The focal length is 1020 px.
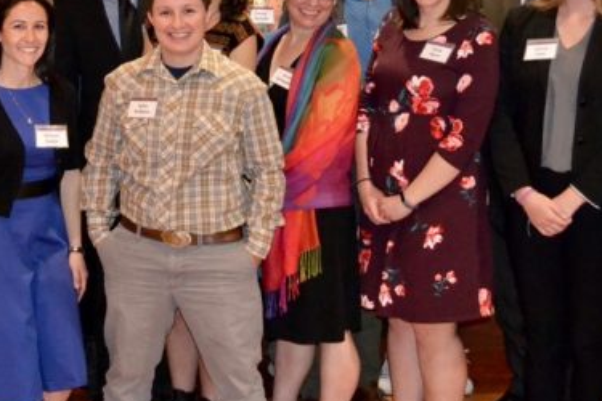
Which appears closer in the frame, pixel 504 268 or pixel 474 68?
pixel 474 68

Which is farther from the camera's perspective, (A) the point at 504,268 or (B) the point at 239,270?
(A) the point at 504,268

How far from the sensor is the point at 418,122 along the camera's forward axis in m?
2.98

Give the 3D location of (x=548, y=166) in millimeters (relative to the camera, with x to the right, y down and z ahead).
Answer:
(705, -103, 3020)

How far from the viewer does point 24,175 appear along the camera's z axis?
2.97m

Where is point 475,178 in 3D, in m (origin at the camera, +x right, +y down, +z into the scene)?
(0.51, -0.07, 3.04)

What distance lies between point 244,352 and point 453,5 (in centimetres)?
117

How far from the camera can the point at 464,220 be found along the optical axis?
3.03 metres

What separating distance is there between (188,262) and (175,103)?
0.44 metres

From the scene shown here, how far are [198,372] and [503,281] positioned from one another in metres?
1.13

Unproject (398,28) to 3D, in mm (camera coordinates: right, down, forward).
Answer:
(294, -520, 3090)

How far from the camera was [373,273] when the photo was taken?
312 cm

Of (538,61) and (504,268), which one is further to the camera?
(504,268)

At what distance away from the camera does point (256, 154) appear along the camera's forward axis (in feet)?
9.26

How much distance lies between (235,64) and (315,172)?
1.34 feet

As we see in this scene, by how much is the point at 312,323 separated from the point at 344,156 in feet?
1.69

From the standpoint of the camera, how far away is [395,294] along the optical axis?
10.1 feet

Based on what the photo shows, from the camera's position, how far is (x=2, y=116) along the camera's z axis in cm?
291

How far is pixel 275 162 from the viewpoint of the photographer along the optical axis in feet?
9.33

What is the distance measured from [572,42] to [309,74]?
0.75 m

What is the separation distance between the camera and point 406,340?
3.25 m
